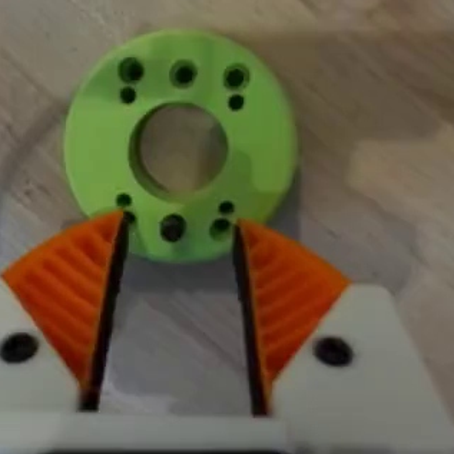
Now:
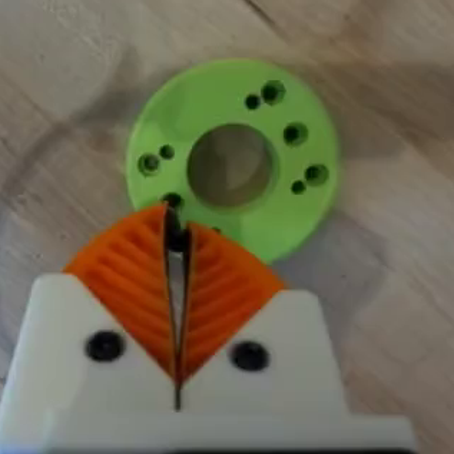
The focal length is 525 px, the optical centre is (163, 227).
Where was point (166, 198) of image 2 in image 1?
moved
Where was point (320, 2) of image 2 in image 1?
out of view
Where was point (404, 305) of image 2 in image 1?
[442, 307]
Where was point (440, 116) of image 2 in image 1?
out of view
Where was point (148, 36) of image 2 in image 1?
[162, 11]
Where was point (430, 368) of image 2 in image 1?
out of view
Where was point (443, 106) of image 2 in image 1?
out of view
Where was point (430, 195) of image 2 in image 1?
out of view
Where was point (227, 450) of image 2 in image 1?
on the gripper
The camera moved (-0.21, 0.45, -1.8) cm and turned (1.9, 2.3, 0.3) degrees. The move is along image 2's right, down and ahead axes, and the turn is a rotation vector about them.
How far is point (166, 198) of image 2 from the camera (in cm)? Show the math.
Same point in image 1: it moved, so can't triangulate
Depth by eye ~ 22.5 cm
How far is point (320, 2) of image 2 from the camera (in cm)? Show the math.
Same point in image 1: out of view, so can't triangulate
Depth by eye ~ 22.1 cm
